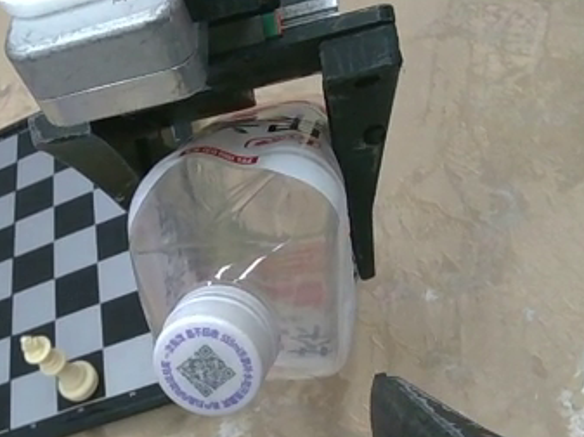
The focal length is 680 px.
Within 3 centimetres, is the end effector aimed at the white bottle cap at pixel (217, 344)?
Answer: Yes
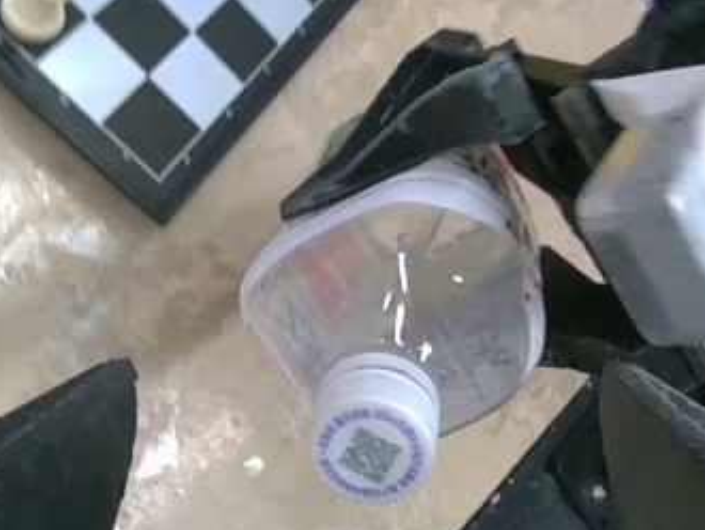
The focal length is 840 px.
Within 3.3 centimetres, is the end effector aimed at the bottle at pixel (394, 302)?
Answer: No
